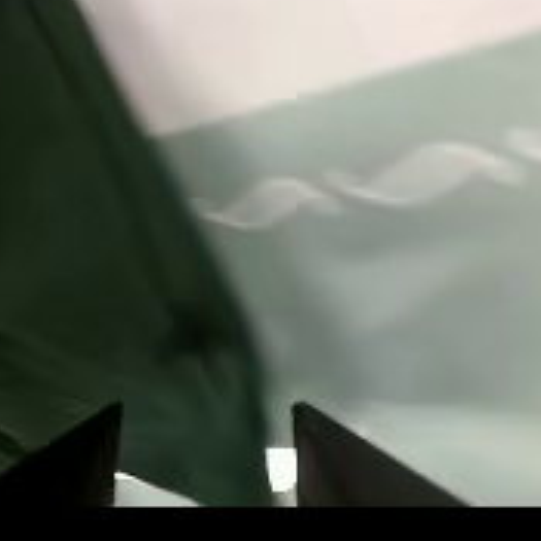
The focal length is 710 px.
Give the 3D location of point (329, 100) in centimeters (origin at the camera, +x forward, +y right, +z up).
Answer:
(14.7, 1.2, 3.5)

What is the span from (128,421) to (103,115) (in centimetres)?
9.6

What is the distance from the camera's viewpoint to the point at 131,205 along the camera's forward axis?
0.582 ft

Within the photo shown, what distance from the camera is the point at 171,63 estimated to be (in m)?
0.159

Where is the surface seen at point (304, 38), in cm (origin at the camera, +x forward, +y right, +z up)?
(14.4, 0.7, 4.6)

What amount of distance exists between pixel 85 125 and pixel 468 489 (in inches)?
4.99

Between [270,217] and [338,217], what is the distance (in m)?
0.017

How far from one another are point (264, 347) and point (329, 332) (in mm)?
20

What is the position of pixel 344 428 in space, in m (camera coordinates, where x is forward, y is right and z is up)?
(0.176, 0.018, -0.039)

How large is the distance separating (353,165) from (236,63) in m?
0.033

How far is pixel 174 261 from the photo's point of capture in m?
0.180

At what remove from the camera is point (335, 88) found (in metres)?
0.145

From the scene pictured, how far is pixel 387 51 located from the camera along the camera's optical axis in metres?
0.138

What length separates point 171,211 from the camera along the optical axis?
0.574 ft

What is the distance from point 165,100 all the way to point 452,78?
0.211 feet

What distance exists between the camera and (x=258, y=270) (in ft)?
0.563

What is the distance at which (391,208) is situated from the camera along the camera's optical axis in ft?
0.493

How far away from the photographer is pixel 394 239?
0.497ft
